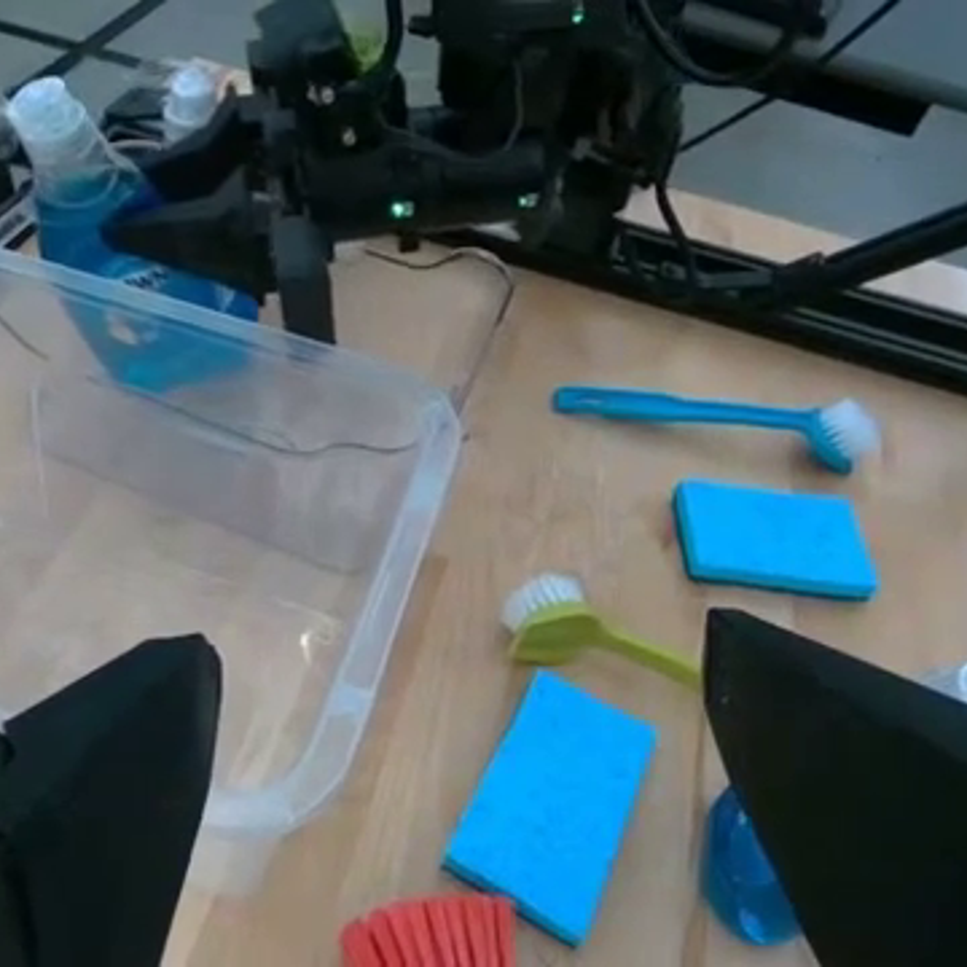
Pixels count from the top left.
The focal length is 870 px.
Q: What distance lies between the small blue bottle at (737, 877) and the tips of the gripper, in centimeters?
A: The fingertips are 31.4 centimeters from the small blue bottle at (737, 877).
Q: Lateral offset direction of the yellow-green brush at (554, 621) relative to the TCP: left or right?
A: I'm going with right.
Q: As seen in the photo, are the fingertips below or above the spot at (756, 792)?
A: In the photo, the fingertips are above the spot at (756, 792).
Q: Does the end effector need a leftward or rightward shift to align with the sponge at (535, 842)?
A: Right for the sponge at (535, 842).
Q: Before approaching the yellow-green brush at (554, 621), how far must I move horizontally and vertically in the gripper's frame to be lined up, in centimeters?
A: To center the yellow-green brush at (554, 621) on the tool axis, the gripper moves 7.5 centimeters right and 14.3 centimeters down.
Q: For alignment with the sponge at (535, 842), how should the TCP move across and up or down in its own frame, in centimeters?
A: To center the sponge at (535, 842) on the tool axis, the gripper moves 5.7 centimeters right and 20.3 centimeters down.
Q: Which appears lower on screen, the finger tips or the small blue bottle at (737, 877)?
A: In the image, the small blue bottle at (737, 877) appears lower than the finger tips.
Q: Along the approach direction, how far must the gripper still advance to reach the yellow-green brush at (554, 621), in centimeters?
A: 27.0 centimeters along the approach axis.
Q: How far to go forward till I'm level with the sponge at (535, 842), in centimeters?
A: Around 19.2 centimeters forward.
